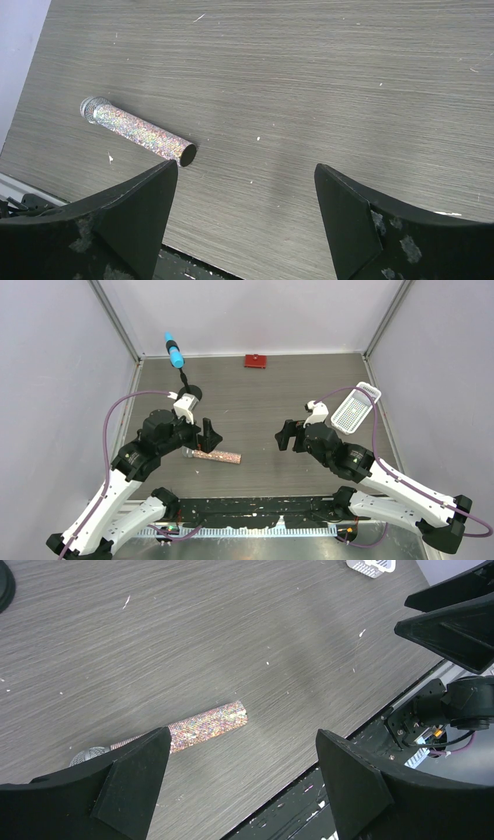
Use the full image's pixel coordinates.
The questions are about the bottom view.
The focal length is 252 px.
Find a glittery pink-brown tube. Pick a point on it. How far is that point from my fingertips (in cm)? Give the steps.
Where the fingertips would meet: pixel (241, 731), depth: about 14.9 cm
Glittery pink-brown tube: pixel (207, 723), depth: about 34.5 cm
Forward = object depth - fingertip depth = 34.5 - 14.9 = 19.6 cm
Right of the fingertips: about -5.1 cm
Down from the fingertips: about 1.3 cm
Distance = sqrt(forward^2 + right^2 + down^2) = sqrt(19.6^2 + (-5.1)^2 + 1.3^2) = 20.3 cm
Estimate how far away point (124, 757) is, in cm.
9.4
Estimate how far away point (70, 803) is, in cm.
6.4
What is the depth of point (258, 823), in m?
0.38
